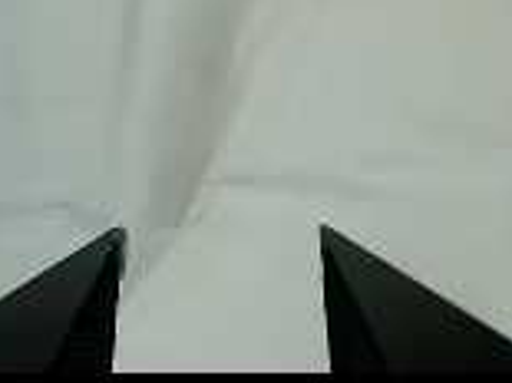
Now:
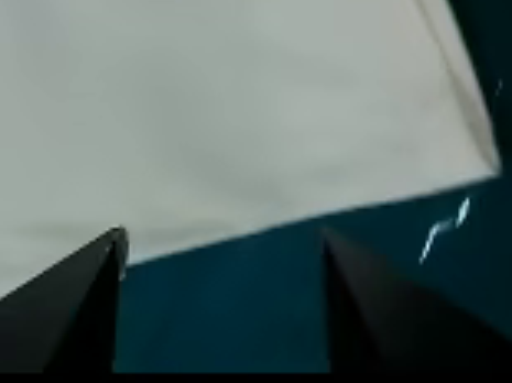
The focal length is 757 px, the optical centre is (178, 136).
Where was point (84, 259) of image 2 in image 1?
on the gripper
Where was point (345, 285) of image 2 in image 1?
on the gripper
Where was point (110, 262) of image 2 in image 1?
on the gripper
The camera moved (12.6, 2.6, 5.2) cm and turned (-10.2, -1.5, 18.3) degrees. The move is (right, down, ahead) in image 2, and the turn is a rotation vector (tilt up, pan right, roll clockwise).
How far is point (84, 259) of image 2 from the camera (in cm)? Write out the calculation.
Match in image 1: it moves with the camera, so can't triangulate
Depth ≈ 14.8 cm
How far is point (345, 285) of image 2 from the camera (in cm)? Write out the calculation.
Match in image 1: it moves with the camera, so can't triangulate
Depth ≈ 13.9 cm
